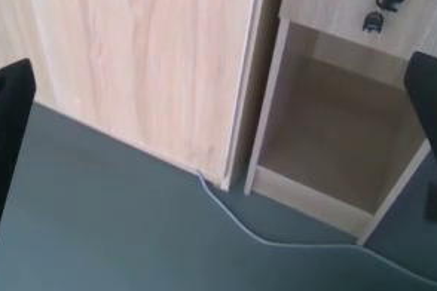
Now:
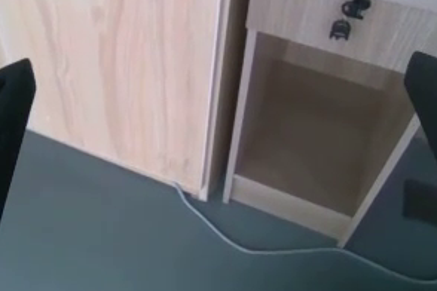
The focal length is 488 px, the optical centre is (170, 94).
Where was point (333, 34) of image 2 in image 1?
[366, 27]
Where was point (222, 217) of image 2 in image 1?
[243, 207]
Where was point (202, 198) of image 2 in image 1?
[224, 187]
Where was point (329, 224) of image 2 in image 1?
[349, 221]
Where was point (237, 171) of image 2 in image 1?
[260, 162]
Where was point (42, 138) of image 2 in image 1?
[70, 121]
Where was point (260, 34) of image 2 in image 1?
[293, 24]
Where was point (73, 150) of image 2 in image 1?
[99, 134]
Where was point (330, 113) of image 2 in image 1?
[356, 111]
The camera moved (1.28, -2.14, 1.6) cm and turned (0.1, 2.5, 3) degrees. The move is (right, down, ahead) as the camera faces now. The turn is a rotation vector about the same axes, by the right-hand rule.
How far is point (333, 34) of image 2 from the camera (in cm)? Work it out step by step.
Same point in image 1: (366, 27)
Lens distortion: small
Without the rotation = (366, 27) rotated by (-0.1, -2.5, -3) degrees = (338, 19)
Disparity in y = 19 − 34 = -15 px
Pixels from centre = 19 − 94 = -75 px
Depth = (focal length × move down − pixels from centre × move ahead) ÷ disparity = (488 × (-2.14) − (-75) × 1.6) ÷ (-15) = (-1044.32 − (-120)) ÷ (-15) = -924.32 ÷ (-15) = 61.6 cm
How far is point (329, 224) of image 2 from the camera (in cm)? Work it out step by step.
Same point in image 1: (349, 221)
Lens distortion: small
Without the rotation = (349, 221) rotated by (-0.1, -2.5, -3) degrees = (332, 211)
Disparity in y = 211 − 224 = -13 px
Pixels from centre = 211 − 94 = 117 px
Depth = (focal length × move down − pixels from centre × move ahead) ÷ disparity = (488 × (-2.14) − 117 × 1.6) ÷ (-13) = (-1044.32 − 187.2) ÷ (-13) = -1231.52 ÷ (-13) = 94.7 cm
